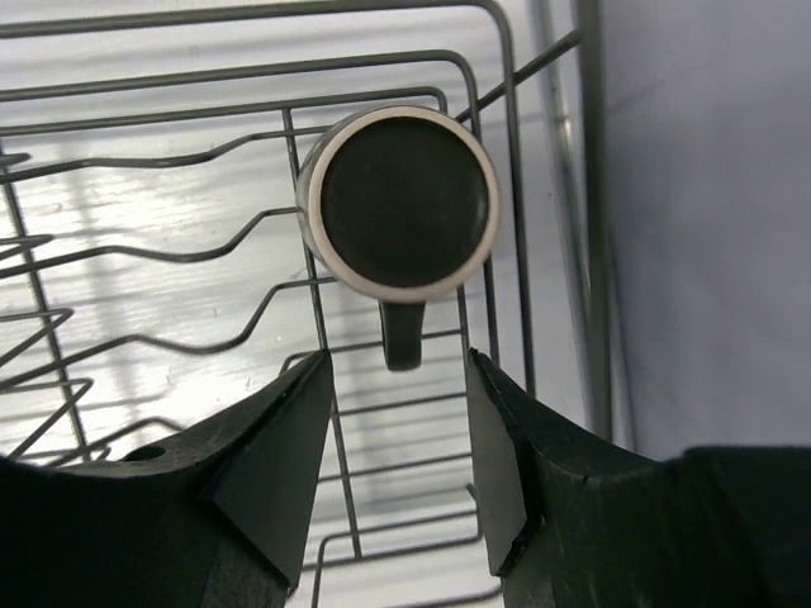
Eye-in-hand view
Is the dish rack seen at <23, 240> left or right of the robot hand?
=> left
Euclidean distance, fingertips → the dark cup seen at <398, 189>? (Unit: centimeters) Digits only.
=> 5.2
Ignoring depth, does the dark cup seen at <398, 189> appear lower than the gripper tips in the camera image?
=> no
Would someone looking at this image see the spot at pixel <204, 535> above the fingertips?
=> no
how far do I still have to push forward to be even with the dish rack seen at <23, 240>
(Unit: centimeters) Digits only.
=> 7.5
